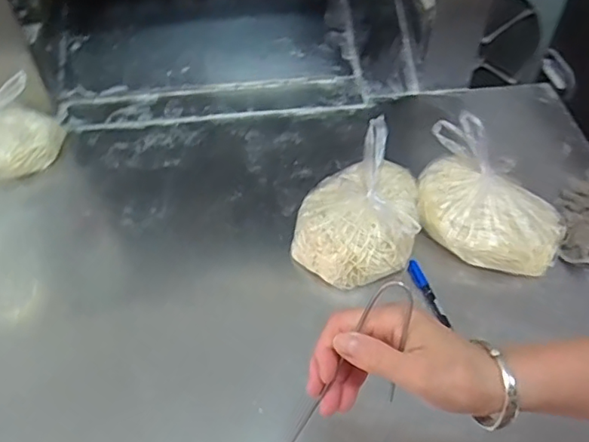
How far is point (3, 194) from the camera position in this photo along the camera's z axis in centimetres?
88.9

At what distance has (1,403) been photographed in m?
0.66

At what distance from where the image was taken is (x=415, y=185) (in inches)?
30.55

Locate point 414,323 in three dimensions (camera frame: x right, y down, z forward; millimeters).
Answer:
(77, 66, 360)

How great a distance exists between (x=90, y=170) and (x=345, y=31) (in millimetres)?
543

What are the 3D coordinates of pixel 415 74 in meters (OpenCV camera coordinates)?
(0.222, -0.268, 1.044)

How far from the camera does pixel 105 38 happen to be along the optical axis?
1086 millimetres

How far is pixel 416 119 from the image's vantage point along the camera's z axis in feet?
3.40

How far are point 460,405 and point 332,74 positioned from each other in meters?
0.81

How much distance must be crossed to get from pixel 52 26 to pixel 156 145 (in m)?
0.39

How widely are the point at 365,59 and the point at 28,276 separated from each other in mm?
713

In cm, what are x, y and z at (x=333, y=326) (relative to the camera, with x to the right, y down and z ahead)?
(2.6, 7.1, 37.4)

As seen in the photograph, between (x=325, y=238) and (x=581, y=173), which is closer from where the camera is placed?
(x=325, y=238)

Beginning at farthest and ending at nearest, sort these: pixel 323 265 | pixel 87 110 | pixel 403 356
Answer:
1. pixel 87 110
2. pixel 323 265
3. pixel 403 356

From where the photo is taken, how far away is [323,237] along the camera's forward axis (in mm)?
734

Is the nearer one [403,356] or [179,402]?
[403,356]

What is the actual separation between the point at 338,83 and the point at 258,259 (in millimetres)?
419

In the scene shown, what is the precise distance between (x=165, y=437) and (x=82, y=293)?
0.24 meters

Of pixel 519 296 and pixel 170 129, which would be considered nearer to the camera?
pixel 519 296

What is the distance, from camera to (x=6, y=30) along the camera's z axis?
0.88m

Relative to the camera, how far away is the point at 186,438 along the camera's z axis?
636mm

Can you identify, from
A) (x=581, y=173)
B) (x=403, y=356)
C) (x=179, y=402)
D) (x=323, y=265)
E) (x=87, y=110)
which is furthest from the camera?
(x=87, y=110)

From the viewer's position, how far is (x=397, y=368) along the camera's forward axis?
346 millimetres
